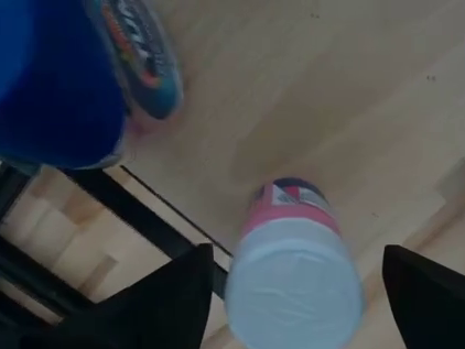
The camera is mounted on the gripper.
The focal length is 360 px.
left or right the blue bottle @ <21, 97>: left
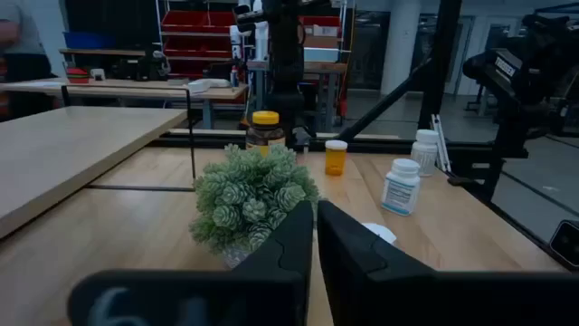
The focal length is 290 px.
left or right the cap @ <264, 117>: left
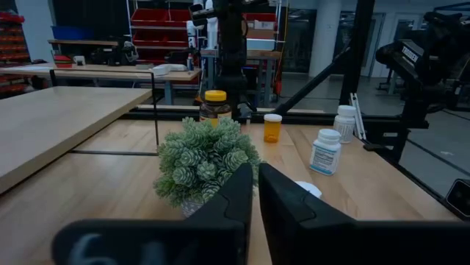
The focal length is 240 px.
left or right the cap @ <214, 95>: left
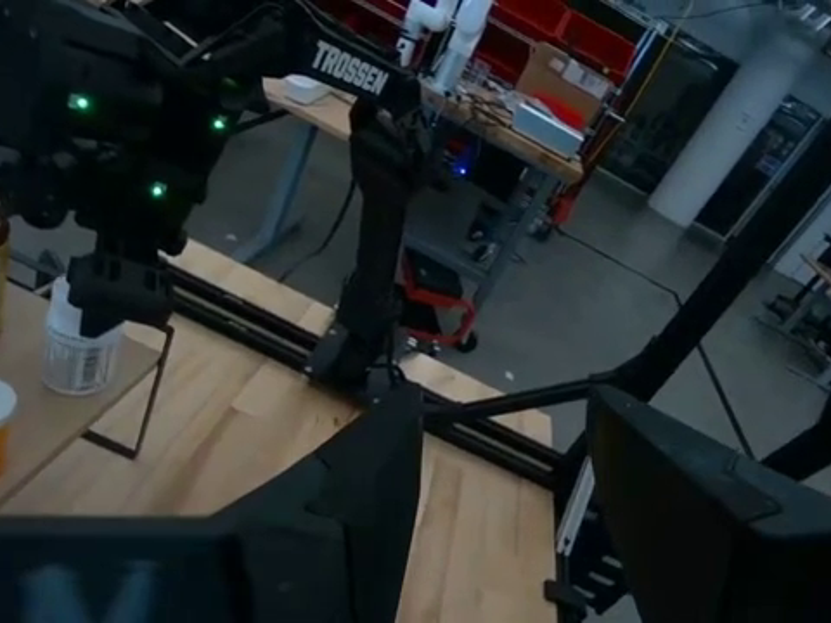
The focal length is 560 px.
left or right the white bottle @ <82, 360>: left
